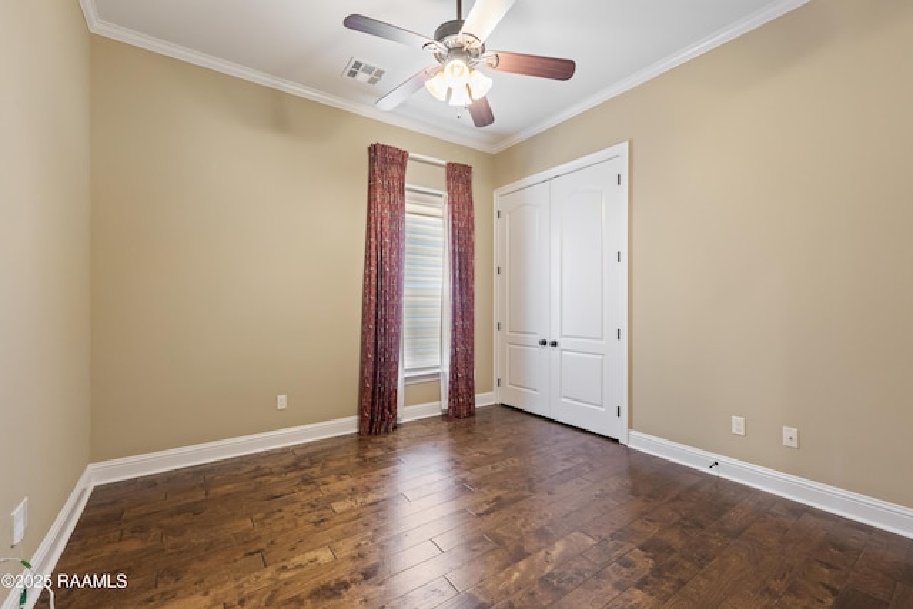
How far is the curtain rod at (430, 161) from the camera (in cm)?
399.8
